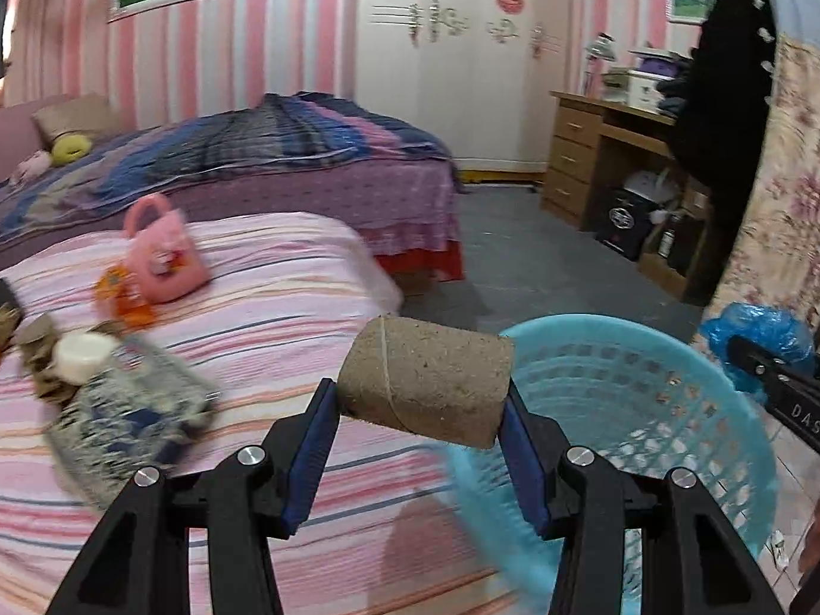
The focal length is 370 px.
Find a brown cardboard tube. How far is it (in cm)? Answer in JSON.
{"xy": [409, 375], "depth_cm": 11.3}
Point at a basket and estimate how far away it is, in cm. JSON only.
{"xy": [630, 394], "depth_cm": 29.5}
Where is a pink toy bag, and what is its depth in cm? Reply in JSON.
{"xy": [168, 267], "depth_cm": 26.6}
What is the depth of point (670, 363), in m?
0.264
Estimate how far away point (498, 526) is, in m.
0.138
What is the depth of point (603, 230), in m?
1.739
